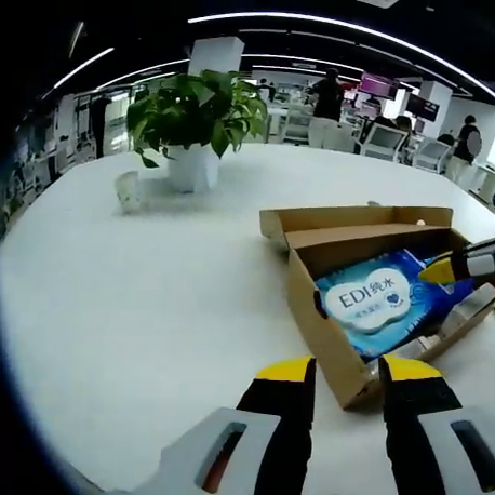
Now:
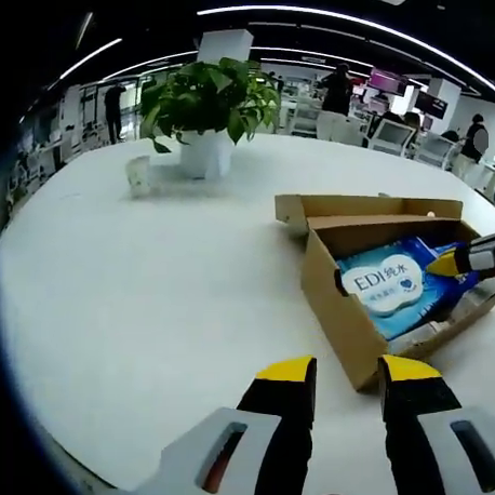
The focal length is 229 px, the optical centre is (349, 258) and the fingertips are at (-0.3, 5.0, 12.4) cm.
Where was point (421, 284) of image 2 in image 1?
[408, 298]
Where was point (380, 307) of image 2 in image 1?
[366, 324]
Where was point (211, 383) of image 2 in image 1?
[201, 396]
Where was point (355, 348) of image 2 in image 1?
[339, 369]
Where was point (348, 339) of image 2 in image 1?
[331, 360]
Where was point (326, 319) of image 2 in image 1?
[311, 337]
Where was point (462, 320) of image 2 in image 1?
[453, 334]
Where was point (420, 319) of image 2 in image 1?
[408, 335]
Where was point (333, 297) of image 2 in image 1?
[315, 318]
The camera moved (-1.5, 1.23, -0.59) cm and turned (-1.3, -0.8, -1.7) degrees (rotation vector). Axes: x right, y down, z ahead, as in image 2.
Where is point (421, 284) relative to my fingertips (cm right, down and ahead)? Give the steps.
Match in image 1: (408, 298)
Lens distortion: small
Corrected for the turn = (408, 298) rotated by (1.3, 0.8, 1.7) degrees = (410, 295)
Parallax in x = 410 − 421 = -11 px
Pixels from centre = 410 − 349 = 61 px
Depth = (focal length × move right − pixels from centre × move ahead) ÷ parallax = (229 × (-1.5) − 61 × (-0.59)) ÷ (-11) = (-343.5 − (-35.99)) ÷ (-11) = -307.51 ÷ (-11) = 28.0 cm
Right of the camera ≈ 9.1 cm
Down from the camera ≈ 3.4 cm
From the fingertips = (right, down, depth) − fingertips = (9.1, 3.4, 28.0) − (-0.3, 5.0, 12.4) = (9.4, -1.6, 15.6) cm
Would closing now pinch that exact spot? no
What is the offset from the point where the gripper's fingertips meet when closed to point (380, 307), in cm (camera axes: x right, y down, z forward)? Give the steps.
Match in image 1: (366, 324)
Lens distortion: small
Corrected for the turn = (366, 324) rotated by (1.3, 0.8, 1.7) degrees = (367, 319)
Parallax in x = 367 − 380 = -13 px
Pixels from centre = 367 − 349 = 18 px
Depth = (focal length × move right − pixels from centre × move ahead) ÷ parallax = (229 × (-1.5) − 18 × (-0.59)) ÷ (-13) = (-343.5 − (-10.62)) ÷ (-13) = -332.88 ÷ (-13) = 25.6 cm
Right of the camera ≈ 3.6 cm
Down from the camera ≈ 5.7 cm
From the fingertips = (right, down, depth) − fingertips = (3.6, 5.7, 25.6) − (-0.3, 5.0, 12.4) = (3.9, 0.7, 13.2) cm
Would closing now pinch that exact spot? no
